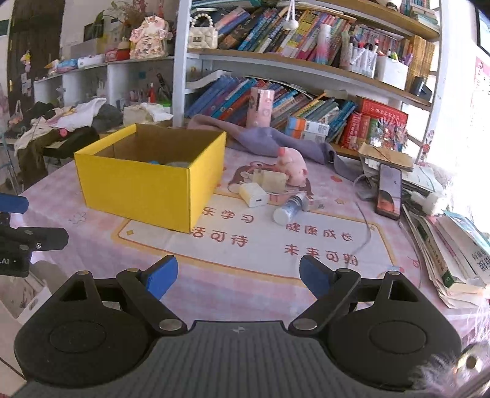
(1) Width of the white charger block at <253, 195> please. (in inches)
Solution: 2.4 inches
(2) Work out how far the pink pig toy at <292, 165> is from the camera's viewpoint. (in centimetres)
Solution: 52.5 centimetres
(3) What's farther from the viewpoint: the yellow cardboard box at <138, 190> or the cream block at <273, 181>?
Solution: the cream block
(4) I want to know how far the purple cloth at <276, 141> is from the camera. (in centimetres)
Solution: 69.6 centimetres
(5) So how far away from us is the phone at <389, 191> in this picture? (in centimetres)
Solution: 49.8 centimetres
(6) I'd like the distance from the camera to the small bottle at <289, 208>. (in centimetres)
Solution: 41.1 centimetres
